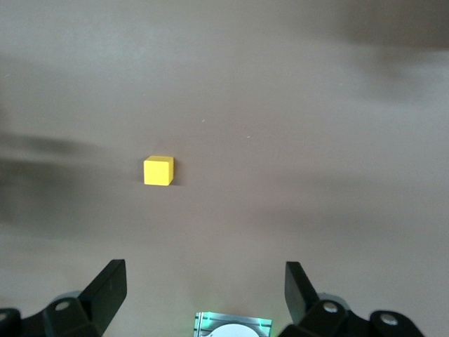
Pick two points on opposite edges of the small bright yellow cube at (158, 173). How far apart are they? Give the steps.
Physical span ≈ 5.9 cm
Endpoints: (158, 156), (158, 184)
Span in pixels = 184 - 156 = 28 px
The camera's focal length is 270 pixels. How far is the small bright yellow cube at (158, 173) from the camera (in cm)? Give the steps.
Depth = focal length × physical span / span in pixels = 270 × 5.9 / 28 = 56.9 cm
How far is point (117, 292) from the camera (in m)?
0.140
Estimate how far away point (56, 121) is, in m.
0.570
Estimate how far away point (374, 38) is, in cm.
51.5
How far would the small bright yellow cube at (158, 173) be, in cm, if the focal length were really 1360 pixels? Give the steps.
Depth = focal length × physical span / span in pixels = 1360 × 5.9 / 28 = 286.6 cm
